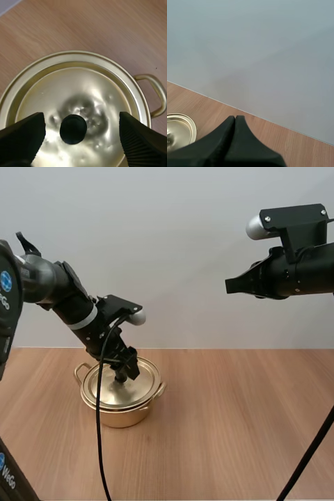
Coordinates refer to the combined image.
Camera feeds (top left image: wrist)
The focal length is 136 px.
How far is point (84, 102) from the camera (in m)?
0.154
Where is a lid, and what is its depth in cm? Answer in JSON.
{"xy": [87, 90], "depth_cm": 15.7}
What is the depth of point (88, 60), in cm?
16.0
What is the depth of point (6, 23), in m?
0.240
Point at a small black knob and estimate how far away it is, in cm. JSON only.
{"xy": [73, 129], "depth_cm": 12.1}
